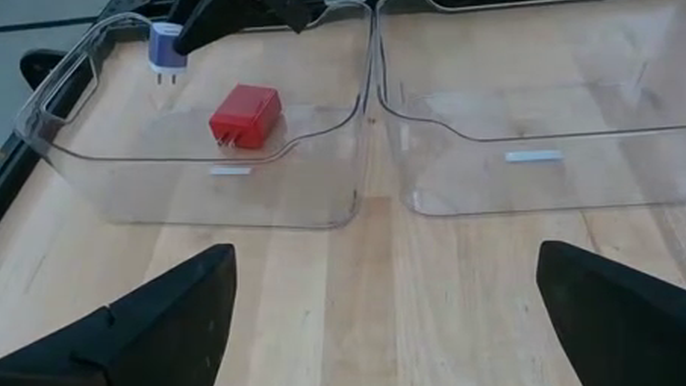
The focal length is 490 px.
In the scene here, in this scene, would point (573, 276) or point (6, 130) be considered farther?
point (6, 130)

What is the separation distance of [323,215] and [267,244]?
4.9 centimetres

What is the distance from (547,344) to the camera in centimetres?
30.5

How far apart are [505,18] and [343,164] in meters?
0.33

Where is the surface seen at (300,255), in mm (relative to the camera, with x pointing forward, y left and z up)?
(373, 32, -46)

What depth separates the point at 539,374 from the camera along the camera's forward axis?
11.59 inches

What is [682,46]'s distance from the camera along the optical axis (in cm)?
41.1

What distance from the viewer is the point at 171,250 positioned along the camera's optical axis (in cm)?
39.1

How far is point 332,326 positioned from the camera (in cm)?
33.2

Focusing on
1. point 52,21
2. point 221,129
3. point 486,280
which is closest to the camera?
point 486,280

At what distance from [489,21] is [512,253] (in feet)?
1.01

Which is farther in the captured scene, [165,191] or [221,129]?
[221,129]

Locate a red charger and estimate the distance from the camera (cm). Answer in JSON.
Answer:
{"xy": [244, 118], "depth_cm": 43.8}

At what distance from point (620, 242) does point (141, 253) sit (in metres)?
0.36

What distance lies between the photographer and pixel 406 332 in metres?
0.32

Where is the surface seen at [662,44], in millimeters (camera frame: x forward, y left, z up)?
(452, -300, 139)

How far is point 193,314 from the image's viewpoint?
8.4 cm

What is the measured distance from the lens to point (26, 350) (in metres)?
0.06
